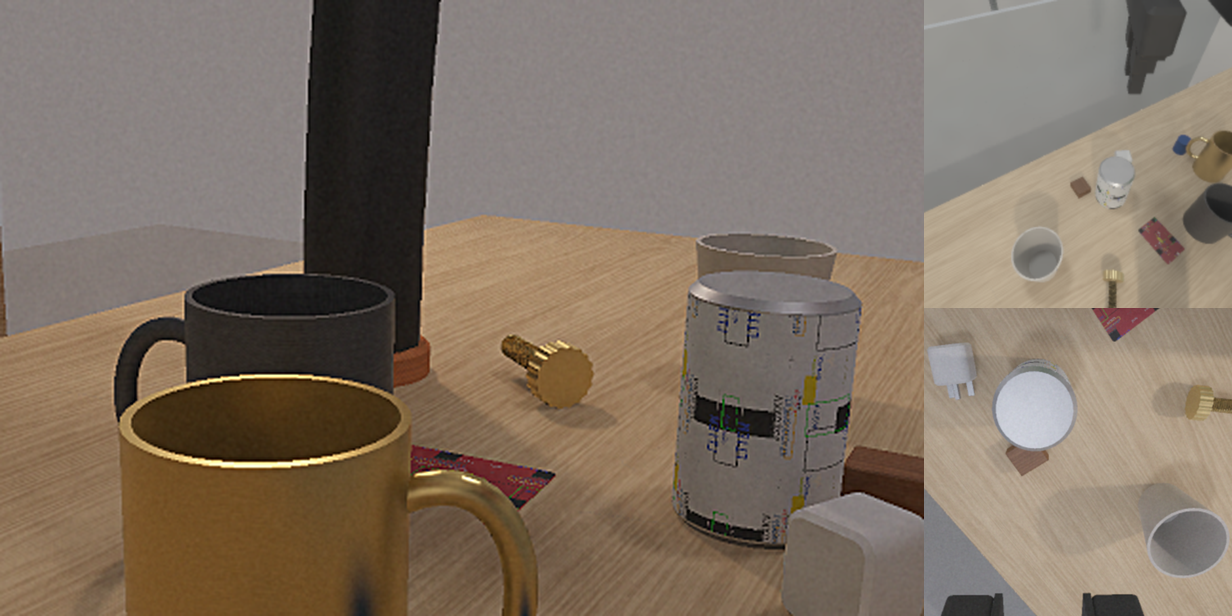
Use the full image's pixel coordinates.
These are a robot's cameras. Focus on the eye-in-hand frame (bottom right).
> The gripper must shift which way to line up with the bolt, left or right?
right
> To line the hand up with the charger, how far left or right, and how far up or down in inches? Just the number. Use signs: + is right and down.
[-3.5, -1.6]
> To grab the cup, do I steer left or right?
right
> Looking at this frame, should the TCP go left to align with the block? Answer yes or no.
Yes
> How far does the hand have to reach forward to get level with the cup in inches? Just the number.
11.3
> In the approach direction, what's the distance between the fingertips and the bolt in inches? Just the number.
11.2
